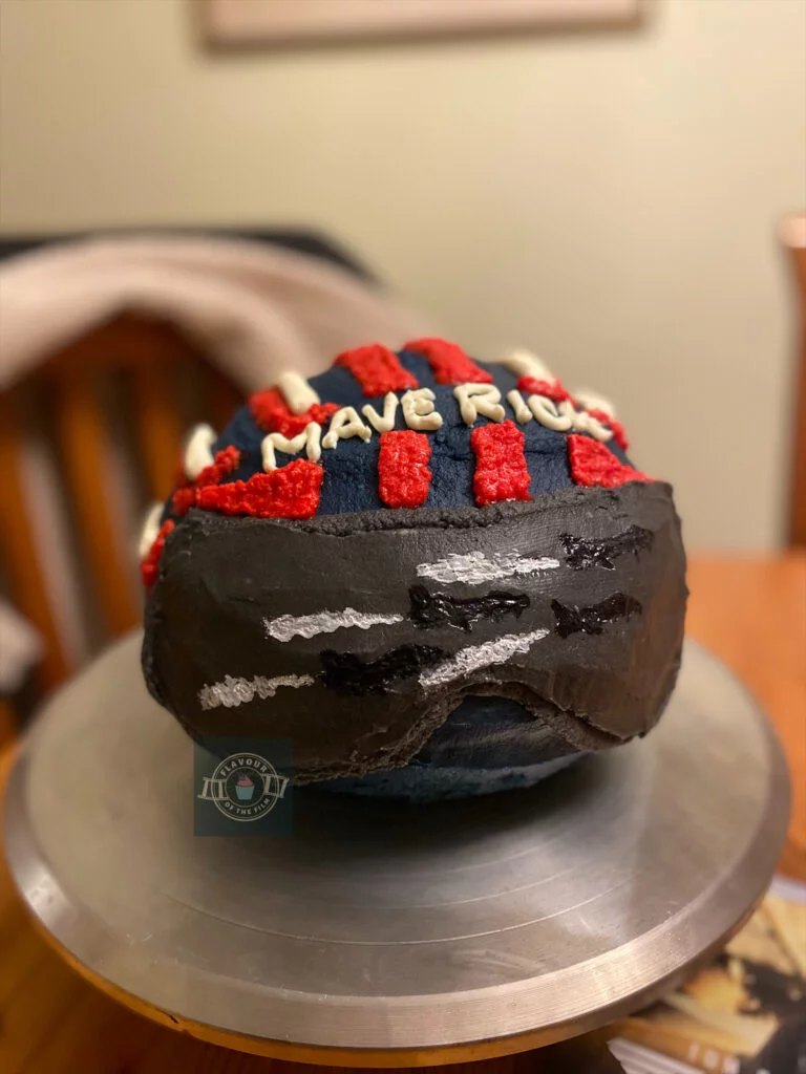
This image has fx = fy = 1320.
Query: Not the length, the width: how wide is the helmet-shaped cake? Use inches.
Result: 7.7 in.
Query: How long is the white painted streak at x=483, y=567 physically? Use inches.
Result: 2.0 in.
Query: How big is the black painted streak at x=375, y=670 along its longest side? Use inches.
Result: 1.7 in.
